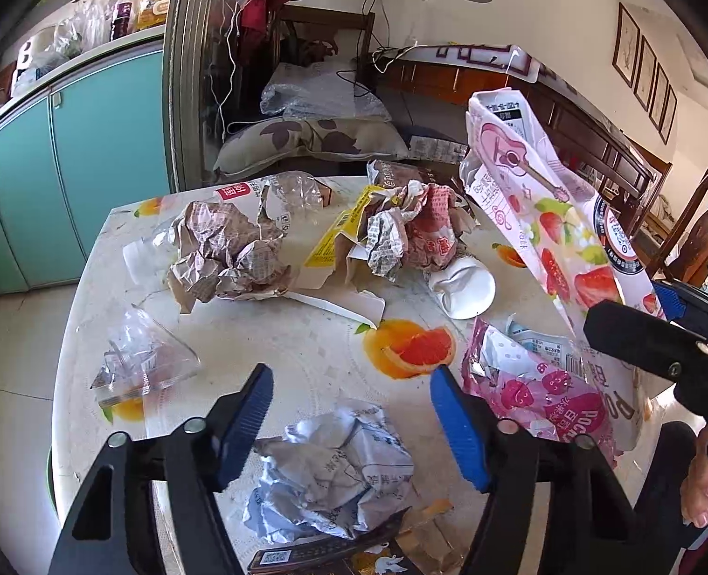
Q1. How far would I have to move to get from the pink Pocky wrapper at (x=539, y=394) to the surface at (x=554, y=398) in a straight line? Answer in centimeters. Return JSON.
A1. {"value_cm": 1.1}

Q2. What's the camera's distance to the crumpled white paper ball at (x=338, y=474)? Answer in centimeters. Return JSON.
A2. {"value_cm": 8.4}

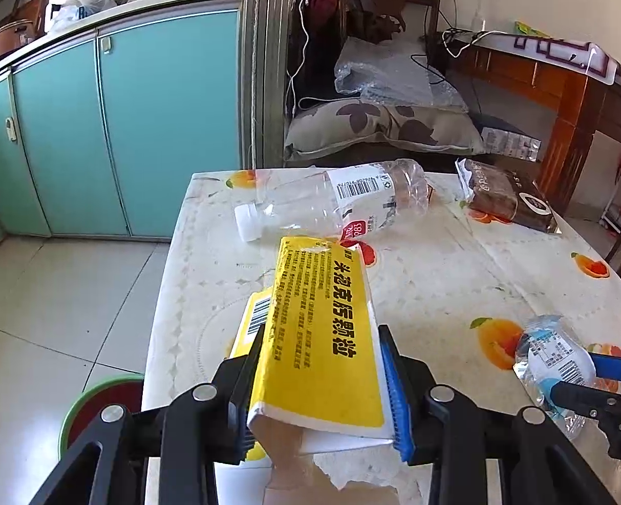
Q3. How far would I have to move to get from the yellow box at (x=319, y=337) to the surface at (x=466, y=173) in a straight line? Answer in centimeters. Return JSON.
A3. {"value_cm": 38.0}

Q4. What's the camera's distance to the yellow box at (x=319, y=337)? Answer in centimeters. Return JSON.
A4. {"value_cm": 9.7}

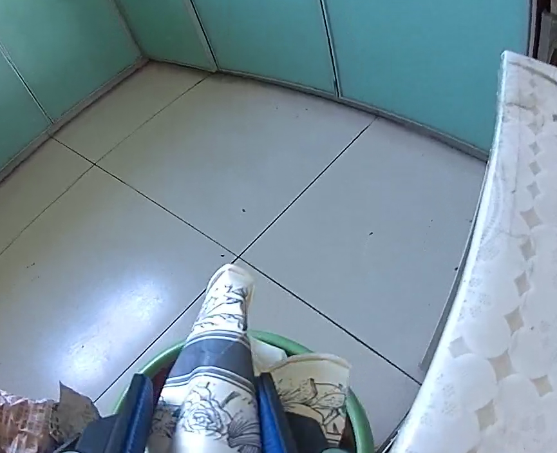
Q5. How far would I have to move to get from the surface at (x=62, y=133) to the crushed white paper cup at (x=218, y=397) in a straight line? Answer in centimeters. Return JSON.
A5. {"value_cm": 135.3}

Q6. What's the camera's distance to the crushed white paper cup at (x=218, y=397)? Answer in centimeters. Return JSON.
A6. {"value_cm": 10.0}

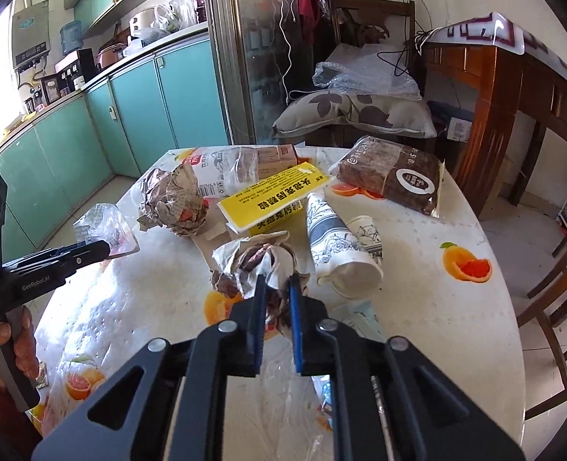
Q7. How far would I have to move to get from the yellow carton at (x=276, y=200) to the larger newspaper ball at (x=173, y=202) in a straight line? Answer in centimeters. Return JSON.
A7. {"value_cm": 9.3}

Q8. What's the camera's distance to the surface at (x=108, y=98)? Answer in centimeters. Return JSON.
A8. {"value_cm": 83.2}

